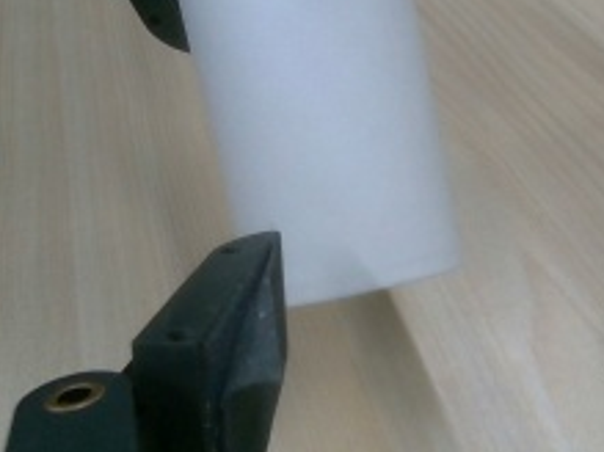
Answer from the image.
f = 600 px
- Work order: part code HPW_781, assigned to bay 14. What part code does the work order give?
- HPW_781
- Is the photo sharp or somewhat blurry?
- Somewhat blurry
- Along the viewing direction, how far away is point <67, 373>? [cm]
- about 20.1 centimeters
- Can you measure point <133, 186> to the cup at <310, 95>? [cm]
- about 14.5 centimeters
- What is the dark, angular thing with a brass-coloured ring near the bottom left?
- A gripper finger
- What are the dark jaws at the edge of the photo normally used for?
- Gripping and holding objects
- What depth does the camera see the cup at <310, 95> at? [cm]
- about 12.6 centimeters
